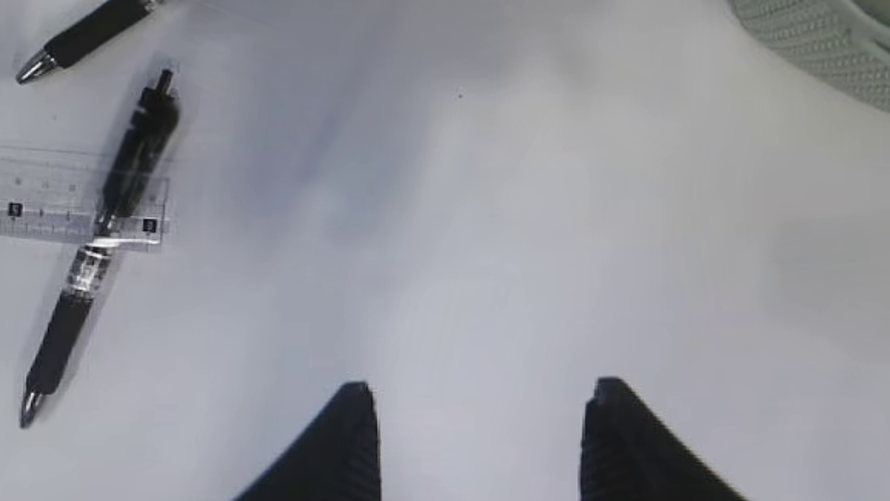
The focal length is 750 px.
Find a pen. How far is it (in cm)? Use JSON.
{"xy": [154, 117], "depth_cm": 29.0}
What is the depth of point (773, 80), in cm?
32.8
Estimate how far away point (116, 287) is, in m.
0.300
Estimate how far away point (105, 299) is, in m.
0.300
